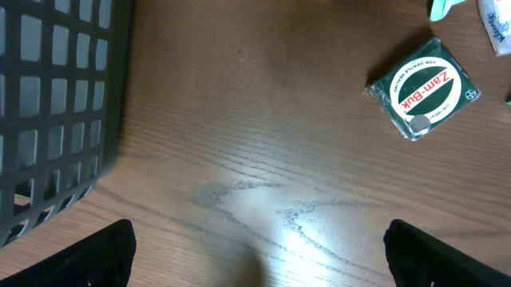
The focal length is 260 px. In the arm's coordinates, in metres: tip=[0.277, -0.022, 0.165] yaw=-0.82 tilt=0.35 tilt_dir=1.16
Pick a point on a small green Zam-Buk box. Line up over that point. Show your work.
Small green Zam-Buk box: pixel (426, 88)
Where the gripper would land: (281, 153)
Gap right in the picture ~ 0.122 m
Gap up in the picture ~ 0.064 m
Picture right, in the arm's axes = (cos(yaw), sin(yaw)) = (cos(-0.82), sin(-0.82)) = (0.682, -0.731)
Picture up, in the arm's axes = (-sin(yaw), cos(yaw)) = (0.731, 0.682)
Move = gap right * picture right + gap up * picture up = 0.122 * (0.682, -0.731) + 0.064 * (0.731, 0.682) = (0.130, -0.046) m
Target = tip + move = (0.277, -0.022) + (0.130, -0.046) = (0.407, -0.068) m
Distance to move = sqrt(0.130**2 + (-0.046)**2) = 0.138 m
Lined up before the move (within 0.02 m)? 0.138 >= 0.02, so no
